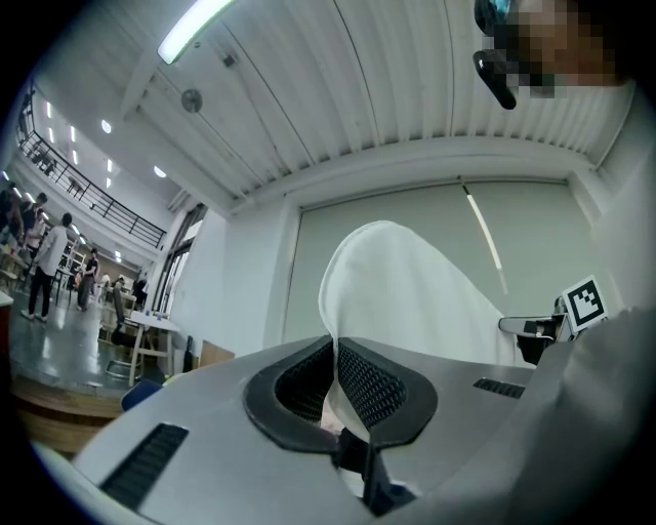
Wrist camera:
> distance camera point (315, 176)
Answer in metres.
1.404 metres.
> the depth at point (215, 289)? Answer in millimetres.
1457 millimetres.
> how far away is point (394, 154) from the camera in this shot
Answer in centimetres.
113.5 centimetres.
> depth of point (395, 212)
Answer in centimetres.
122.7 centimetres.
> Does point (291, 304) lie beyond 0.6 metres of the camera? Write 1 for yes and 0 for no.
1
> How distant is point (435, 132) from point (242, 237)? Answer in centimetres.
223.7 centimetres.
